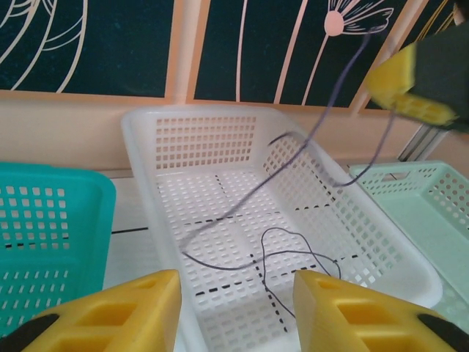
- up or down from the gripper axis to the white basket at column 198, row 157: down
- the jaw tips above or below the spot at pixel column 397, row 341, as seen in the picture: above
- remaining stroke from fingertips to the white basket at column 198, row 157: 35.3 cm
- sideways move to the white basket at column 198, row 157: 5.8 cm to the left
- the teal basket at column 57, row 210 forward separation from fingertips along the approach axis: 17.2 cm
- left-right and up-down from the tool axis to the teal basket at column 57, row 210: 17.8 cm to the left, then 8.5 cm down
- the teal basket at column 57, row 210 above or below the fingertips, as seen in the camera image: above
